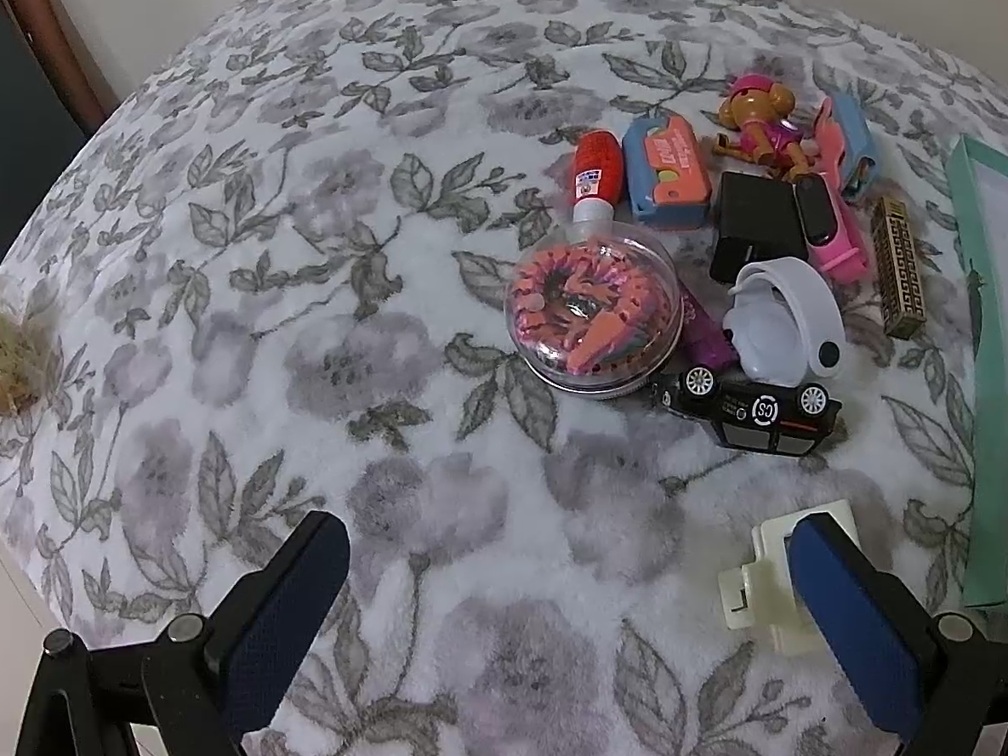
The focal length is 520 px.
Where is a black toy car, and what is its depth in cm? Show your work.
Position in the image: (745, 414)
Endpoints: (739, 449), (749, 380)
Size in the image = √((749 − 739)² + (449 − 380)²) = 70 px
Physical size ≈ 2.5 cm
Depth = focal length × physical size ÷ size in the image = 520 × 2.5 ÷ 70 = 18.6 cm
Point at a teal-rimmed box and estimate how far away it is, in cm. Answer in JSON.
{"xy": [995, 414], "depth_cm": 17.7}
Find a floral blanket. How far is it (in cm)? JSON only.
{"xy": [263, 276], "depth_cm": 25.3}
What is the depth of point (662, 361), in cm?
19.6
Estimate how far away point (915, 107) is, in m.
0.29
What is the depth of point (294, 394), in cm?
22.0
